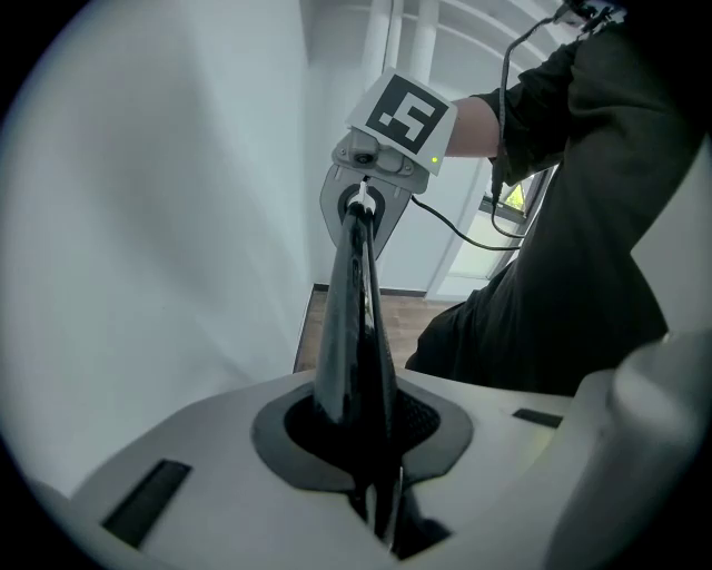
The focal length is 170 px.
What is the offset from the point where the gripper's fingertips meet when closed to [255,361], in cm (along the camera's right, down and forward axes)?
(-33.8, 19.7, 36.7)

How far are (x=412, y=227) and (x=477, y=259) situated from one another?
1.232 metres

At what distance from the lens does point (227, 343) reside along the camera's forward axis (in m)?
0.341

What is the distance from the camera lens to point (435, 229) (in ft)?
3.599

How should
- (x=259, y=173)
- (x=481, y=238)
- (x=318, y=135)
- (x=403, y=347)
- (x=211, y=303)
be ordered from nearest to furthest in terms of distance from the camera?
1. (x=211, y=303)
2. (x=259, y=173)
3. (x=318, y=135)
4. (x=403, y=347)
5. (x=481, y=238)

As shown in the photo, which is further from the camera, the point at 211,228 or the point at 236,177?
the point at 236,177

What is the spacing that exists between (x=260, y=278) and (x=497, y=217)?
6.665 ft

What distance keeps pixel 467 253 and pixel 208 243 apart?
6.928 feet

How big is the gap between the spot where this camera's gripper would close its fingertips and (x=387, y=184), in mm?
169

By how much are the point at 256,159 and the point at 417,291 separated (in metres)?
1.479

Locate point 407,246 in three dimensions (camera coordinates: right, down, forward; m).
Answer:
(0.384, -0.287, 1.198)

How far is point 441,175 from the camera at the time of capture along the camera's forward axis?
0.851m

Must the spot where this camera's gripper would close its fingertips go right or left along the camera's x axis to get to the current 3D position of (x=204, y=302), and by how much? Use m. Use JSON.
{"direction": "left", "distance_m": 0.311}

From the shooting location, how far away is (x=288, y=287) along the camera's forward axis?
80.8 centimetres

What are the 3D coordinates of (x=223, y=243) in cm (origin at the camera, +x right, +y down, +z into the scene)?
(-29.7, -9.4, 31.4)

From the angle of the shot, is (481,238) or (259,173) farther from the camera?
(481,238)

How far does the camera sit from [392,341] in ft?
3.886

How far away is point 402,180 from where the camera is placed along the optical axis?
0.153 meters

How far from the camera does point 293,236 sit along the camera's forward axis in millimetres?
805

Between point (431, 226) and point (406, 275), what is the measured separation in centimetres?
45.9

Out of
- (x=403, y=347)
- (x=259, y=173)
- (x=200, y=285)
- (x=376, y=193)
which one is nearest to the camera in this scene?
(x=376, y=193)

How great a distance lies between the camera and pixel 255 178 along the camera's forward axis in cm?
39.2

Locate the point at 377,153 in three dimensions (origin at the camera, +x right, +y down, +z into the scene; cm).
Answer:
(2.0, -11.9, 12.7)

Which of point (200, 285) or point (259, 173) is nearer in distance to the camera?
point (200, 285)

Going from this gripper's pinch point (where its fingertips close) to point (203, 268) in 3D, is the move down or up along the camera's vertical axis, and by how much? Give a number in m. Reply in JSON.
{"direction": "up", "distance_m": 0.085}

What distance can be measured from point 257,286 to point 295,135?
69.2 cm

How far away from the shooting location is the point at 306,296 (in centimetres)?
122.1
